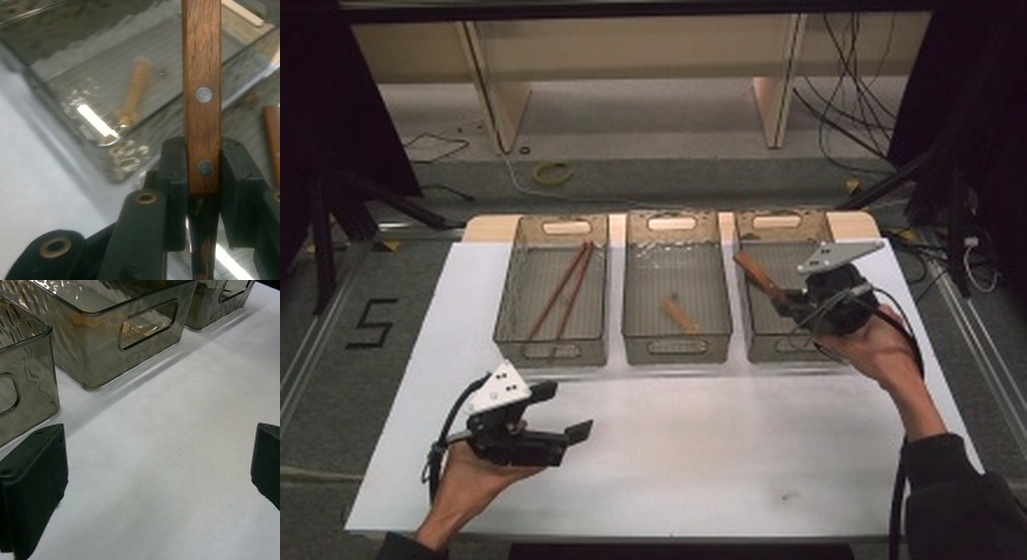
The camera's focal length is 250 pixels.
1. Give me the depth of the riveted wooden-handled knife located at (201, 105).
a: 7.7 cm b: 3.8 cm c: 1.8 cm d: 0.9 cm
a
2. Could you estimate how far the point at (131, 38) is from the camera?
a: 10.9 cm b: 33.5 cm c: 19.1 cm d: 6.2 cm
b
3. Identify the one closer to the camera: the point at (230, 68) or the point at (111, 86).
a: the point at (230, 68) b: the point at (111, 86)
a
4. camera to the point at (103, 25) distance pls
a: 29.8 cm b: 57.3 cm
a
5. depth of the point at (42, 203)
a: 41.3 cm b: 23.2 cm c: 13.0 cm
b
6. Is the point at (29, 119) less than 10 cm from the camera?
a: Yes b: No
b
